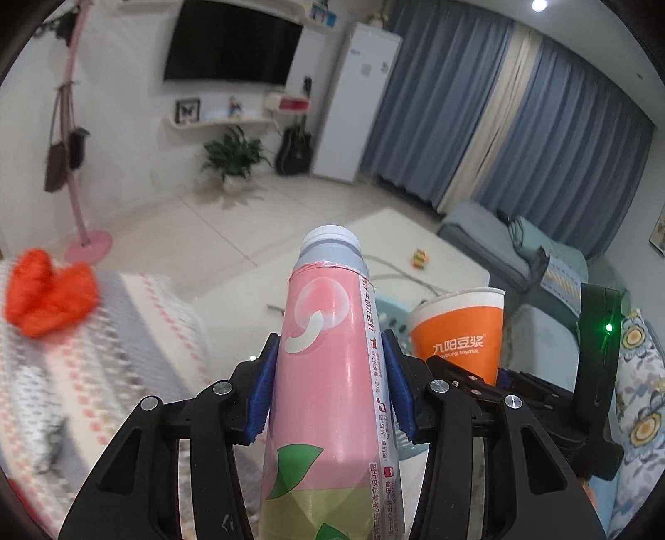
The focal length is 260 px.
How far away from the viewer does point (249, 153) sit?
1593mm

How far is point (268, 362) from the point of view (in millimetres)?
93

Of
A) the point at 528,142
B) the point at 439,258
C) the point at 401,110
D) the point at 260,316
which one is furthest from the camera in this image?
the point at 401,110

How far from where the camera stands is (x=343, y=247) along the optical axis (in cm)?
13.6

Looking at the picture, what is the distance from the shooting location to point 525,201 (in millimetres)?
1784

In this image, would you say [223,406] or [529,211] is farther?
[529,211]

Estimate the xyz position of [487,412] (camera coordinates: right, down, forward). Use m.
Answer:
(0.052, 0.046, 0.065)

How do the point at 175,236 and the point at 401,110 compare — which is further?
the point at 401,110

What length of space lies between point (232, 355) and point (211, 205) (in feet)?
4.803

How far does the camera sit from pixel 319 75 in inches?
74.85

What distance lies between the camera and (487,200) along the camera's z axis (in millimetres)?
2036

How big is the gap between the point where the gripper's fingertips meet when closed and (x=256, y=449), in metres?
0.121

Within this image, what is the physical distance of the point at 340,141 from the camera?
2210mm

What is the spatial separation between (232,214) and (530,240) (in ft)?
6.799

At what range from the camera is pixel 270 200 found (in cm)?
190.1

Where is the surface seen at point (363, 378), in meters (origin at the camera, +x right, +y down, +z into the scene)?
(0.011, 0.037, 0.086)

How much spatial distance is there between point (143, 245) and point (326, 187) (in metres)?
1.696

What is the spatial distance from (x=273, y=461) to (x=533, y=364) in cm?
108.9

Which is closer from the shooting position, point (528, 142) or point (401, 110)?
point (528, 142)

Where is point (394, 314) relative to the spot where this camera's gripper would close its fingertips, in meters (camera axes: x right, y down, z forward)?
(0.103, 0.029, 0.276)

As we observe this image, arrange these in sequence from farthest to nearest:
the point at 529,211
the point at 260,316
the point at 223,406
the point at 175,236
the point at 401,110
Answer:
1. the point at 401,110
2. the point at 529,211
3. the point at 175,236
4. the point at 260,316
5. the point at 223,406

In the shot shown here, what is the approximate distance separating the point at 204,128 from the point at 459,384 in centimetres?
199.4

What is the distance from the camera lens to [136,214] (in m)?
1.343

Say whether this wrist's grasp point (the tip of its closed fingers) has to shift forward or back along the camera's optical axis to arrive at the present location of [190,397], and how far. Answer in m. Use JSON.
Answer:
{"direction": "forward", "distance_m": 0.022}

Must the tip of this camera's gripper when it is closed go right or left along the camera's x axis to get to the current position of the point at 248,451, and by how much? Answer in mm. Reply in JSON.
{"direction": "left", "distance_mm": 63}

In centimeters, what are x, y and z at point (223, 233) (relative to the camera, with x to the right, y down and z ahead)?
(-66.7, -25.5, 145.2)

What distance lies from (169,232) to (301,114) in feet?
5.293
